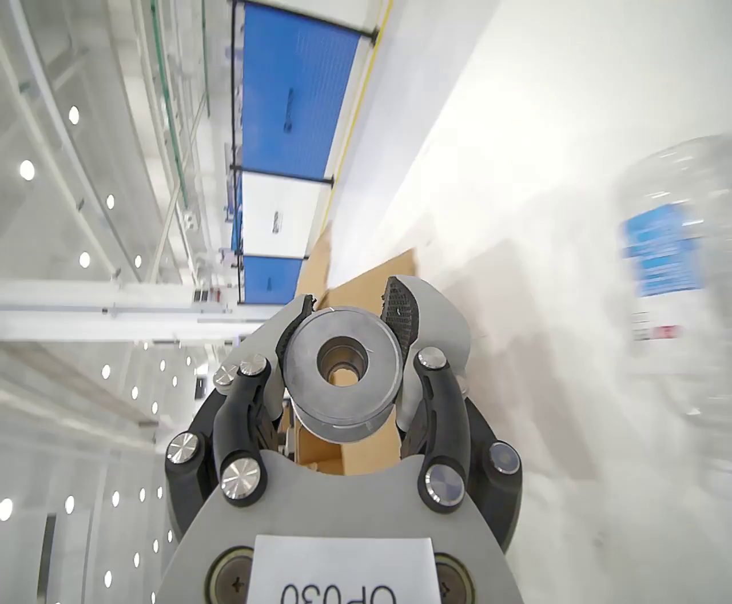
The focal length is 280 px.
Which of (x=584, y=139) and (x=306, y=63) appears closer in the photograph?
(x=584, y=139)

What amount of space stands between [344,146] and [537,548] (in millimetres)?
3405

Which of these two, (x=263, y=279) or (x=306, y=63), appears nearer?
(x=306, y=63)

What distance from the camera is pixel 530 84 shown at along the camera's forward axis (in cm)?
24.9

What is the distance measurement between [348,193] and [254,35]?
1520mm

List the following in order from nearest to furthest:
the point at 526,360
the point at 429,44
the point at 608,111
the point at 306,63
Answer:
1. the point at 608,111
2. the point at 526,360
3. the point at 429,44
4. the point at 306,63

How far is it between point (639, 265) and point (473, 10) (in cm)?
172.7

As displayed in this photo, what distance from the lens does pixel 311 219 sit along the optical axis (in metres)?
3.862

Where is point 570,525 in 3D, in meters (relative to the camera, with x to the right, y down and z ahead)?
(0.184, 0.195, 0.208)

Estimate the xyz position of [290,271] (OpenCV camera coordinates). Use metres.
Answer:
(-1.121, -0.382, 4.765)

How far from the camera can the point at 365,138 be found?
8.098 feet

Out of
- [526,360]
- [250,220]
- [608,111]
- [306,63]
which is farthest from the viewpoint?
[250,220]

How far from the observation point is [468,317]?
0.335m

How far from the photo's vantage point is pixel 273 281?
4866mm

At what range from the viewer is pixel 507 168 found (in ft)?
0.913

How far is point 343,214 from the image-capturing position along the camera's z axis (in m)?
3.050

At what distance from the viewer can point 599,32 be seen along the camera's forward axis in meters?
0.185

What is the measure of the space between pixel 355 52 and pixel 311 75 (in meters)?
0.436

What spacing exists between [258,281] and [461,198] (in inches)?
189.92

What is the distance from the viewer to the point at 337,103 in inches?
104.66

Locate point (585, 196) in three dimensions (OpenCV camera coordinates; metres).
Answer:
(0.187, -0.079, 0.206)

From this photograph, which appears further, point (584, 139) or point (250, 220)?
point (250, 220)

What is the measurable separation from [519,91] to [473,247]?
0.167 metres
